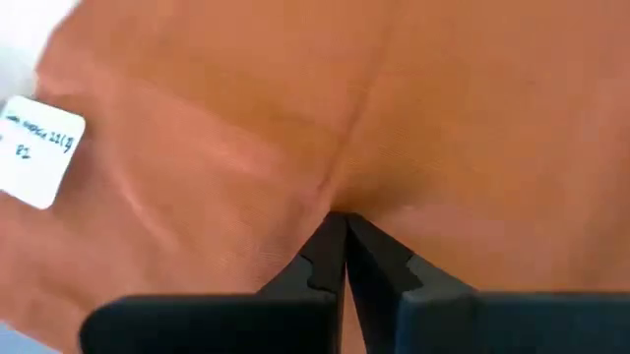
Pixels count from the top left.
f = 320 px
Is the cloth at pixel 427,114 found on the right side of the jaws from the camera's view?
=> yep
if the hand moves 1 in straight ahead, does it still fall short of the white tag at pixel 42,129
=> nope
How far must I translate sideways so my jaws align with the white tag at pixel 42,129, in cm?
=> left 11 cm
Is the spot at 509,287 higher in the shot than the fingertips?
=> nope
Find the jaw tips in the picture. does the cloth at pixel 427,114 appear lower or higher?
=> higher
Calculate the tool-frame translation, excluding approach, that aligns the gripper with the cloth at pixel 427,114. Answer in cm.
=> right 3 cm, up 4 cm
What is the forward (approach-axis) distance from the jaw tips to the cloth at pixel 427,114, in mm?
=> 6 mm
